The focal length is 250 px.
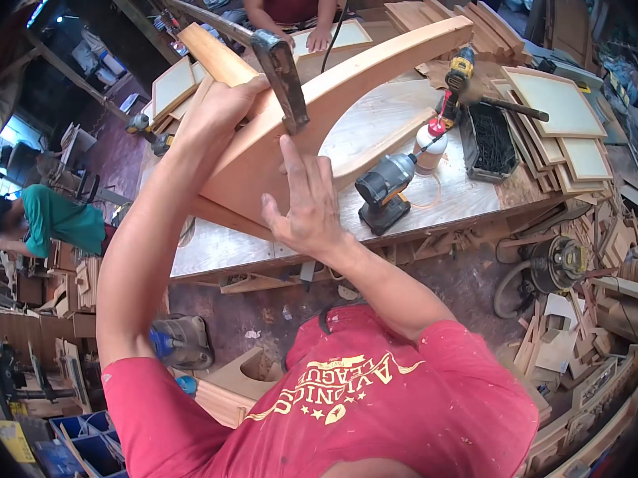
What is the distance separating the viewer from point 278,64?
150mm

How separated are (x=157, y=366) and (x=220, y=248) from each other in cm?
50.4

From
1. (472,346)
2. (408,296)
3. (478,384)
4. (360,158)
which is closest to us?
(478,384)

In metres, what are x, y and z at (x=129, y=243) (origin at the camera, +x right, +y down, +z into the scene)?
(-0.175, 0.006, 0.176)

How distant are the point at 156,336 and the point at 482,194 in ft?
5.24

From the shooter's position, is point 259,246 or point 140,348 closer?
point 140,348

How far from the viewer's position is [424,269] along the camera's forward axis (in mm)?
1293

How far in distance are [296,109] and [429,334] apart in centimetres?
33.6

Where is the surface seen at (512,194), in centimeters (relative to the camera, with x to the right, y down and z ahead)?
(54.0, -12.2, 51.9)

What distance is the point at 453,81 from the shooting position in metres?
0.41

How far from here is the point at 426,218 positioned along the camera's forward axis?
0.55 m

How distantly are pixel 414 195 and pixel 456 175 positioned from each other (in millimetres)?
140

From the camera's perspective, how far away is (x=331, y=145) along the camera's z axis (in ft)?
2.12

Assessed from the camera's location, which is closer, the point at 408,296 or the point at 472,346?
the point at 472,346

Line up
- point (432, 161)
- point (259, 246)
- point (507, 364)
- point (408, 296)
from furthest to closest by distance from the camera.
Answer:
point (507, 364) → point (259, 246) → point (432, 161) → point (408, 296)

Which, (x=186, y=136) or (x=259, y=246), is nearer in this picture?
(x=186, y=136)

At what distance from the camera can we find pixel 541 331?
3.263 ft

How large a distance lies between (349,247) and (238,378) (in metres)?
1.05

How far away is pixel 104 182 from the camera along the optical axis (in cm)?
227.9

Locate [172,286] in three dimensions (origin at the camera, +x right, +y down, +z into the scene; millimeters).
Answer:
(-1163, 385, 1683)

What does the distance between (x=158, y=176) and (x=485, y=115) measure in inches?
28.24

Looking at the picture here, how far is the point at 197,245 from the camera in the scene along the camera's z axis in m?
0.68

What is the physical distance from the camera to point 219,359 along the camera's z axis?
4.941 feet
